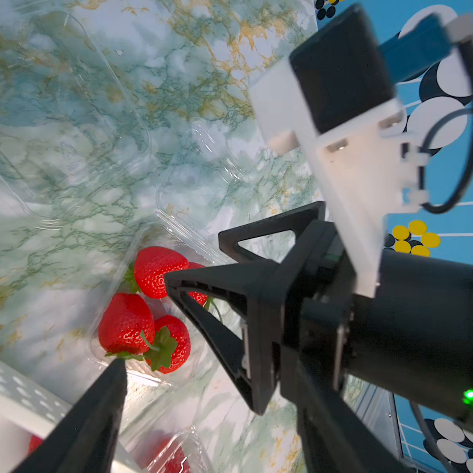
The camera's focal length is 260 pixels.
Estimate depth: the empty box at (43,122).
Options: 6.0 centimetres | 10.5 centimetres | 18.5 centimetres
18.5 centimetres
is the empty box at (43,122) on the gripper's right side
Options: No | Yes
No
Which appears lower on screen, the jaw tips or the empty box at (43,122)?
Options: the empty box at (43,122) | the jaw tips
the jaw tips
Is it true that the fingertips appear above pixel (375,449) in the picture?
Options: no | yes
yes
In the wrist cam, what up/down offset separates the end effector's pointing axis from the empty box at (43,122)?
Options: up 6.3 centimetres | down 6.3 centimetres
up 6.3 centimetres
